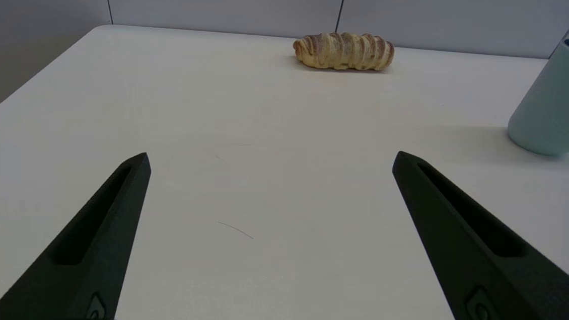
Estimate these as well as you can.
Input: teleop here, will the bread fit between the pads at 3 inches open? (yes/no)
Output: Yes.
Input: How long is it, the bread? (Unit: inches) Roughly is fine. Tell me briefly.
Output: It comes to about 6 inches.
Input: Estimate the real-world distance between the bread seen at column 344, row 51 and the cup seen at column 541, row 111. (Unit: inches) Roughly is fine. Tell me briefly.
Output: Looks like 10 inches.
